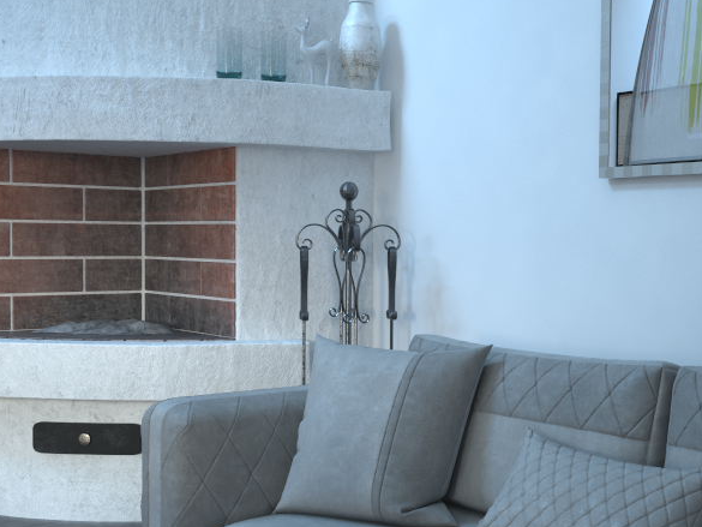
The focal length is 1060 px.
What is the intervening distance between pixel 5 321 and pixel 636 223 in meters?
2.51

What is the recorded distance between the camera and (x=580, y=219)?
3294mm

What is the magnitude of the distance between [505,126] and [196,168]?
1.29 meters

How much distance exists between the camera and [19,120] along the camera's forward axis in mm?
3879

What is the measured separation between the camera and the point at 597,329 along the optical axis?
10.6ft

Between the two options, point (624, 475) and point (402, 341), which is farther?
point (402, 341)

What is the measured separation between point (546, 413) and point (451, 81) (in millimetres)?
1664

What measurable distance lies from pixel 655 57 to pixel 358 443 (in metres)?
1.40

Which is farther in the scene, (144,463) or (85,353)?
(85,353)

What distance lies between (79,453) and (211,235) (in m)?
0.93

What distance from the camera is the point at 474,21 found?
370 cm

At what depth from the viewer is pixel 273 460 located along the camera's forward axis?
283 centimetres

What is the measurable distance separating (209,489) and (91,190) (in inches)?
81.2

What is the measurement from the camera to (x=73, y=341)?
13.0 ft

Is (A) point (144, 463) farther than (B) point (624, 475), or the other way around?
(A) point (144, 463)

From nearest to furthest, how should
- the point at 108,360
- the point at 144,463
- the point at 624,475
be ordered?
the point at 624,475 < the point at 144,463 < the point at 108,360

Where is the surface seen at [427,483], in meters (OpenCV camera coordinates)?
(0.19, 0.53, 2.57)

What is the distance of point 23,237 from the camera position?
433cm

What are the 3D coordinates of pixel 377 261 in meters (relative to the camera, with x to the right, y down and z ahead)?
(0.11, -0.01, 4.19)

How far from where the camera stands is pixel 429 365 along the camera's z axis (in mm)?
2669

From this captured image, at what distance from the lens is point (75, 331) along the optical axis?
421 centimetres

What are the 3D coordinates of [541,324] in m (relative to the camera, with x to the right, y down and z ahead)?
(0.62, 0.20, 3.44)

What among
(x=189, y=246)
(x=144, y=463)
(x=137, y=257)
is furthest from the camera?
(x=137, y=257)
